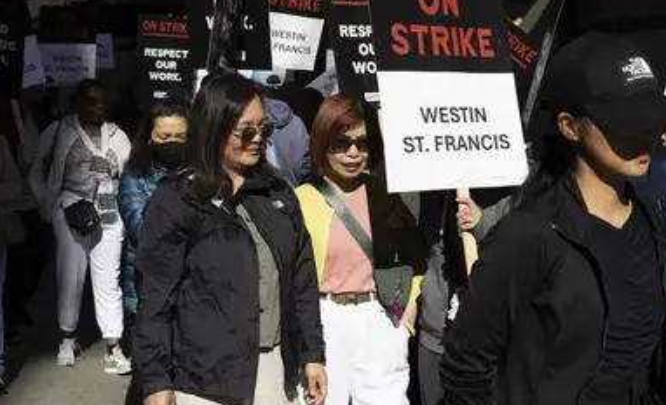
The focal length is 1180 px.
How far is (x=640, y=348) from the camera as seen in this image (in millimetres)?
2878

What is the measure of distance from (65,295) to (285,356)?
4.64m

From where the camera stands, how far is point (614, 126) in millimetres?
2738

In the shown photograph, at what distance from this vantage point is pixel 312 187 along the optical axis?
15.3 feet

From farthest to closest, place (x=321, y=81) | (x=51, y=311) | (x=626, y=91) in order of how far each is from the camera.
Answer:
(x=51, y=311), (x=321, y=81), (x=626, y=91)

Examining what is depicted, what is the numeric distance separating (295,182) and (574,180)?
4.37 metres

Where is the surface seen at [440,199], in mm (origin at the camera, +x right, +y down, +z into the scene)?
(443, -11, 4870)

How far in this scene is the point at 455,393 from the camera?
2949 millimetres

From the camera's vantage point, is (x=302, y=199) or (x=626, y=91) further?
(x=302, y=199)

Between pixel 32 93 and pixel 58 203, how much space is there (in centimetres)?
456

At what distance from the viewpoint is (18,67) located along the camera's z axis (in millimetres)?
8264

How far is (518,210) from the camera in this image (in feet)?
9.68

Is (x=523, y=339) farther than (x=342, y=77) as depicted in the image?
No

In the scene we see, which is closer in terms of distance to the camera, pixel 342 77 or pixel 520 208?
pixel 520 208

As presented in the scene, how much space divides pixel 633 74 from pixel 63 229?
597cm

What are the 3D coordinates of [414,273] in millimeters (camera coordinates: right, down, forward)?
(321, 279, 4662)

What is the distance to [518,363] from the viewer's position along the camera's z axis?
289 centimetres

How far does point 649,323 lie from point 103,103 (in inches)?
226

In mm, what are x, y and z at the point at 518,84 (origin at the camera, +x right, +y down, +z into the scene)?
(894, -567, 5662)

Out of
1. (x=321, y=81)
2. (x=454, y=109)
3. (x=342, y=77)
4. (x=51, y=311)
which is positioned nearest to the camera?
(x=454, y=109)

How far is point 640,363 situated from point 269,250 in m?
1.54

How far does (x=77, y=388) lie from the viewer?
26.2 ft

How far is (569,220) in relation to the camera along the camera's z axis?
285 cm
